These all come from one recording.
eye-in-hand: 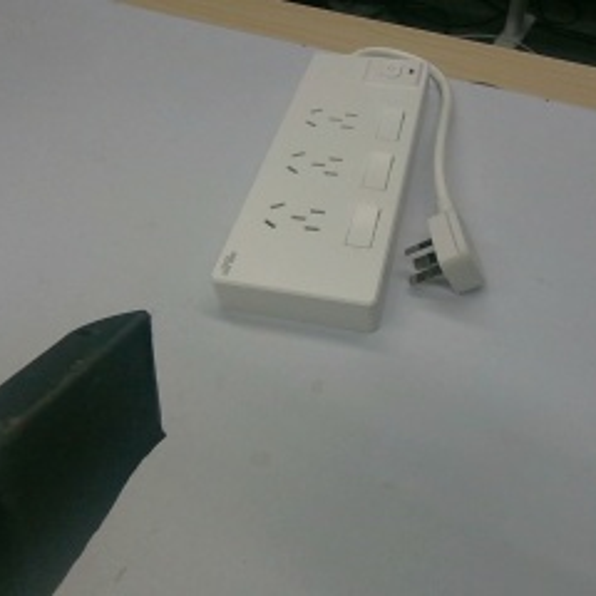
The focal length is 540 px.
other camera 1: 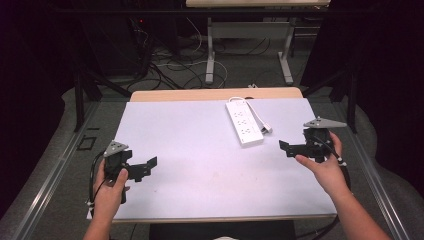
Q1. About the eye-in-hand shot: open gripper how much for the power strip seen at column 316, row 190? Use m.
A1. ~0.09 m

